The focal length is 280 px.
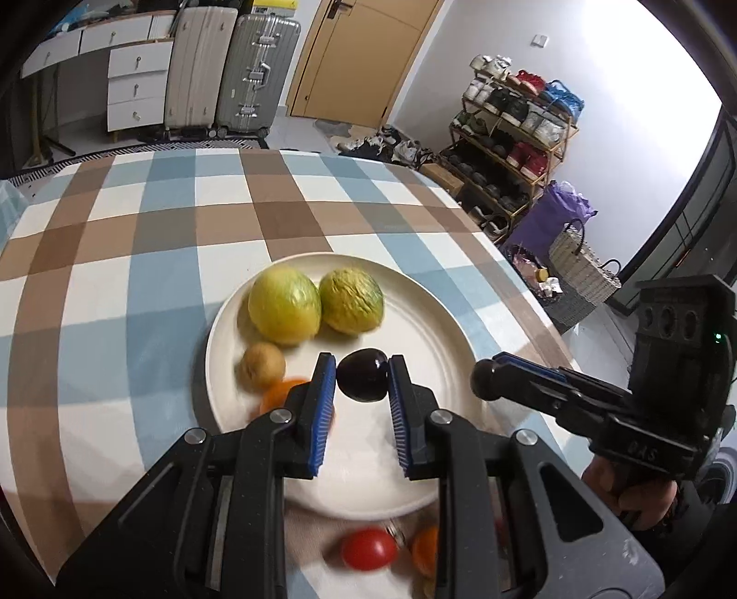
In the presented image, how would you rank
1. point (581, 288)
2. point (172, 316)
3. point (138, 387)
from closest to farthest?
point (138, 387), point (172, 316), point (581, 288)

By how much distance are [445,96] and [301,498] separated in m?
3.250

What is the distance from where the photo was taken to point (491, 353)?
0.347 m

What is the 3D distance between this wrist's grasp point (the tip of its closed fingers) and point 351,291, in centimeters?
11.9

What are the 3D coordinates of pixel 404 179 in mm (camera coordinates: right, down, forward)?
(99, -252, 615)

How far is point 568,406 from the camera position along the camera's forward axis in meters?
0.134

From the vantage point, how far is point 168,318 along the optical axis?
0.724ft

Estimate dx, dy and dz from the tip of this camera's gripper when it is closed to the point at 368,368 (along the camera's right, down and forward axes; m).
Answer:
(0.004, 0.002, -0.003)

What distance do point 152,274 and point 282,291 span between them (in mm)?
161

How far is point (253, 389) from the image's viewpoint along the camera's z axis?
0.684ft

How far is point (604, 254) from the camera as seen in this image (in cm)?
150.9

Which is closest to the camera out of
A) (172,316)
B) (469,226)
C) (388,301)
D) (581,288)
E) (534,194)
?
(172,316)

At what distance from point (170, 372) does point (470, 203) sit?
2.232 meters

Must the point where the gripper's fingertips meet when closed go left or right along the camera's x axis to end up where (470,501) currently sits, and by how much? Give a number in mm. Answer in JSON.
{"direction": "right", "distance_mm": 24}

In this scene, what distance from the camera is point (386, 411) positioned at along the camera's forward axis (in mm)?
241

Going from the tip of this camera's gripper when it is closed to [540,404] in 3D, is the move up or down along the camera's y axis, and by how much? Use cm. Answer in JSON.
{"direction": "down", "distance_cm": 4.0}

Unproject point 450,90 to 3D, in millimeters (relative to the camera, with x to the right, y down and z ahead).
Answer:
(929, -2076, 2311)

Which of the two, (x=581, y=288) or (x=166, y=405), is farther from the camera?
(x=581, y=288)

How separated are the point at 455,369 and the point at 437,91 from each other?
3.191 meters

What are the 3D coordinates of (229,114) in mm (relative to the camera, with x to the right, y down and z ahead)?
(-879, -1171, 1477)

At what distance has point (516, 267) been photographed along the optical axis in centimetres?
103.3

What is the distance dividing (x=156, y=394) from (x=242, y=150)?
0.460m

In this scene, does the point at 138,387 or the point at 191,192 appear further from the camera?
the point at 191,192

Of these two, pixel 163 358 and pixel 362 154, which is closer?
pixel 163 358

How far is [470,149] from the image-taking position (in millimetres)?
2051

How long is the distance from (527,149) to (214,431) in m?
2.139

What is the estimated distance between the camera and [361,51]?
2.172m
